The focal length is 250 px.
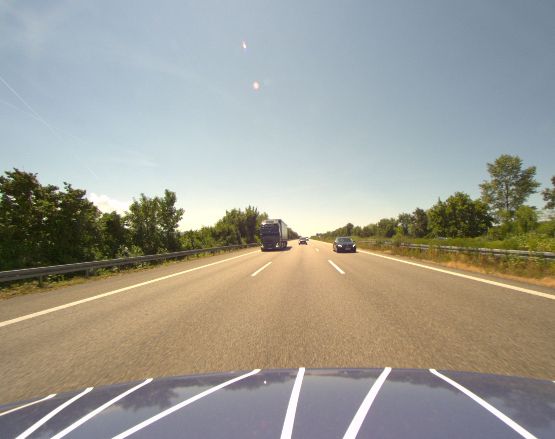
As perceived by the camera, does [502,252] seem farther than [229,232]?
No

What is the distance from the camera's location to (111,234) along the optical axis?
18737 millimetres

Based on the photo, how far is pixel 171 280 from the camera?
11.2 metres

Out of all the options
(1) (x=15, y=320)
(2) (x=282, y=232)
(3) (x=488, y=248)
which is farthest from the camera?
(2) (x=282, y=232)

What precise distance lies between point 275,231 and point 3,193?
23231mm

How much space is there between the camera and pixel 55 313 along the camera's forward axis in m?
6.70

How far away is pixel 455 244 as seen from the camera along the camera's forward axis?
12733mm

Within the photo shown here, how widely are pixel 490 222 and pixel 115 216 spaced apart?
2213 inches

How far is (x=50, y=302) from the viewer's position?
26.4 ft

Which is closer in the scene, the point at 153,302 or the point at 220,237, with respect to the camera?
the point at 153,302

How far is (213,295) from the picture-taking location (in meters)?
7.70

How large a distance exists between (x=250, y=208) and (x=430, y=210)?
45.4 meters

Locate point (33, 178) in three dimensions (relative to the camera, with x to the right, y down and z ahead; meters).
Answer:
(-11.68, -1.89, 13.83)

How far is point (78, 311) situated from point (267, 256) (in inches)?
667

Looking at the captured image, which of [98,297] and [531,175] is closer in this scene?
[98,297]

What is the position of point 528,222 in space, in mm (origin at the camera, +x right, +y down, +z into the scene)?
(34314, 402, 31378)

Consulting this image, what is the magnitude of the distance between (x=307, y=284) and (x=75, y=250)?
13.8m

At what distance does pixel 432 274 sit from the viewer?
9.41 meters

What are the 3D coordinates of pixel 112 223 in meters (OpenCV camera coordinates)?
(-10.93, 0.37, 18.37)

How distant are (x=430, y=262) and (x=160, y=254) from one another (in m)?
18.5

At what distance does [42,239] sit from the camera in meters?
14.0

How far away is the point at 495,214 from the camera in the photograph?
143 feet

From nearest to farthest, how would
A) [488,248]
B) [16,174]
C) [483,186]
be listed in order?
[488,248] → [16,174] → [483,186]
